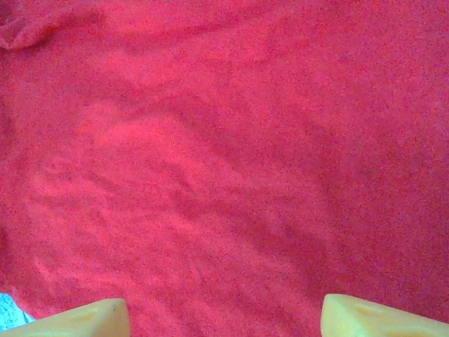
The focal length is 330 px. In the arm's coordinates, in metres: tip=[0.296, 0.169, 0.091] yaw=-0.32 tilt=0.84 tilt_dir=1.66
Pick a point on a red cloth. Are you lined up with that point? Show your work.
Red cloth: pixel (218, 157)
Going straight down, the gripper lands at: (289, 303)
Offset right in the image ≈ -0.034 m
Offset up in the image ≈ 0.081 m
Image right, in the arm's axes = (cos(yaw), sin(yaw)) = (cos(-0.32), sin(-0.32)) = (0.949, -0.315)
Image up, in the arm's axes = (-sin(yaw), cos(yaw)) = (0.315, 0.949)
Move = offset right * image right + offset up * image up = -0.034 * (0.949, -0.315) + 0.081 * (0.315, 0.949) = (-0.007, 0.088) m
Goal = tip + move = (0.296, 0.169) + (-0.007, 0.088) = (0.289, 0.257) m
Length of the move = sqrt((-0.007)^2 + 0.088^2) = 0.088 m
Lined up (within 0.02 m)? 0.088 >= 0.02, so no
